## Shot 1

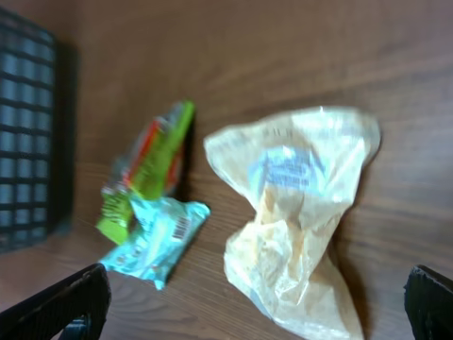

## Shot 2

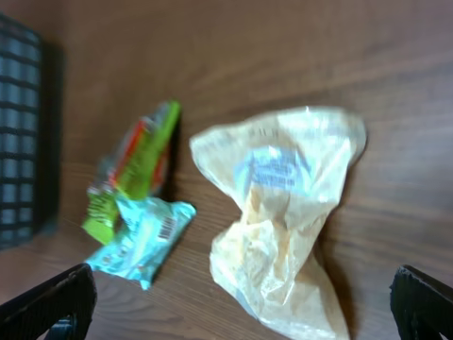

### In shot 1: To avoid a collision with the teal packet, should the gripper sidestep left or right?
right

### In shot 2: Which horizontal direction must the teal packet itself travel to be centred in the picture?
right

